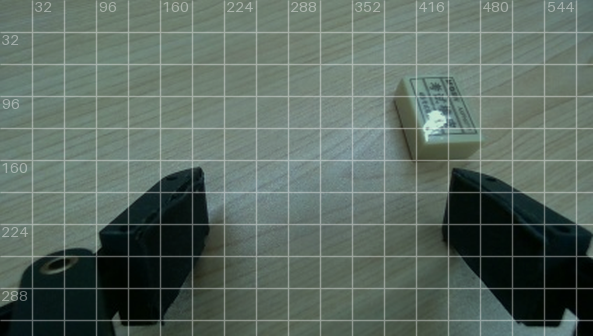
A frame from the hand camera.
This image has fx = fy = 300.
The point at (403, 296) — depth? 0.094 m
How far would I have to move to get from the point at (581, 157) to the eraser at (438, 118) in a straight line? 0.061 m
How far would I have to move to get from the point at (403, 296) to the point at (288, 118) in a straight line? 0.077 m
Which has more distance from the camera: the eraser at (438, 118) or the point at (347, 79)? the point at (347, 79)
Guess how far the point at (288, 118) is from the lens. 0.125 m
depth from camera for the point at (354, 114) 0.126 m
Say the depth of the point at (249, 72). 0.137 m
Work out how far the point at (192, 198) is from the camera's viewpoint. 0.079 m
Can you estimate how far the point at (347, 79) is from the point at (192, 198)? 0.089 m
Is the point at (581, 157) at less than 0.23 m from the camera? yes
